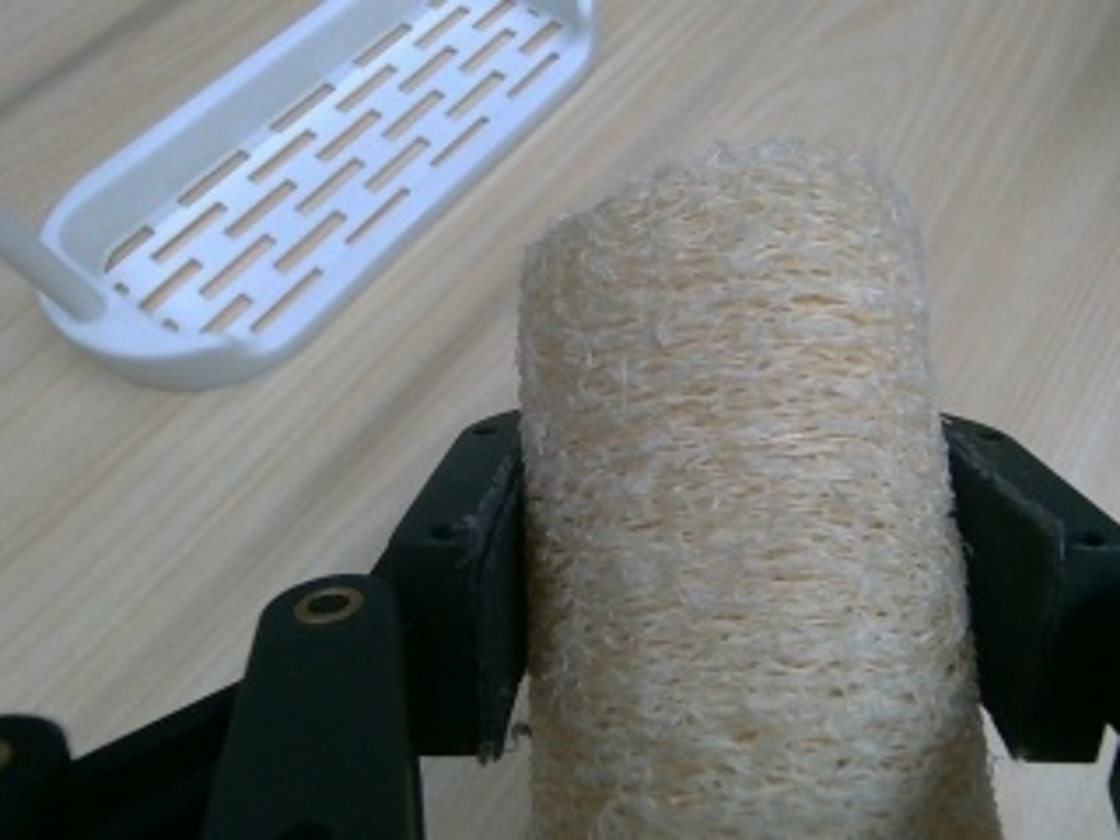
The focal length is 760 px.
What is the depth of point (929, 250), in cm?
19.9
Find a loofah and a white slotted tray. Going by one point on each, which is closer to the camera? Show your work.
Loofah: pixel (757, 663), depth: about 6.2 cm
White slotted tray: pixel (225, 232), depth: about 19.4 cm
Compare the depths: 6.2 < 19.4
Answer: loofah
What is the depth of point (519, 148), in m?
0.209
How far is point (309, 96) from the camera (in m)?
0.213
